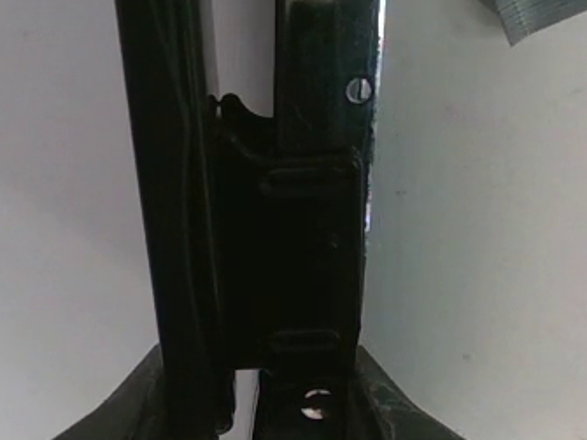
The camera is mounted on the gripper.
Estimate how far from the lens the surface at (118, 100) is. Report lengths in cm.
15.6 centimeters
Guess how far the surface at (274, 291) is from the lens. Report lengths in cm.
11.6 centimeters
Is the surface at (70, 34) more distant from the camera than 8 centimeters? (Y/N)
Y
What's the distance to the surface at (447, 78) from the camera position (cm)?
12.0 centimeters
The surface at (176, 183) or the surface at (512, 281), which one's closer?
the surface at (176, 183)
